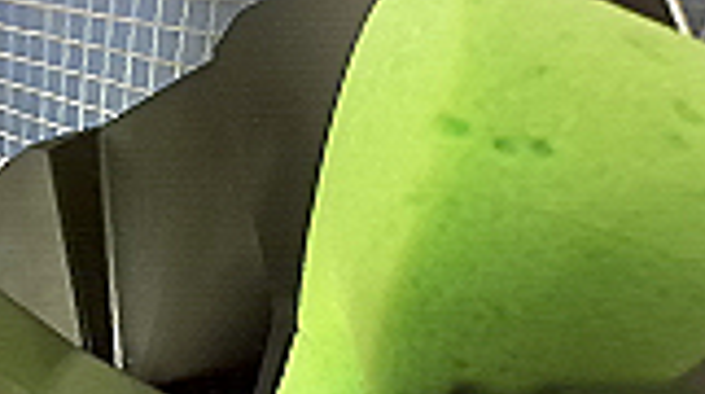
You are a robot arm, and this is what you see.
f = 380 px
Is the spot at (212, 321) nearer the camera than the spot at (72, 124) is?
Yep
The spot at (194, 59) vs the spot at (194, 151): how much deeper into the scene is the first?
Roughly 27.2 centimetres
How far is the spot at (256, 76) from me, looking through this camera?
Roughly 23.8 centimetres
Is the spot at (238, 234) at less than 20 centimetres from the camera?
Nope
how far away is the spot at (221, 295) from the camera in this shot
Roughly 28.3 centimetres
